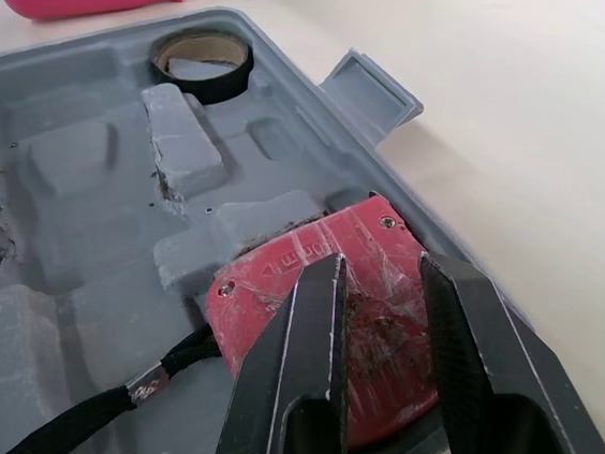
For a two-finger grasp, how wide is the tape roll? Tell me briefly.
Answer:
Best guess: 41 mm.
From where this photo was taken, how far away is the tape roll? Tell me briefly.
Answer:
186 mm or so.
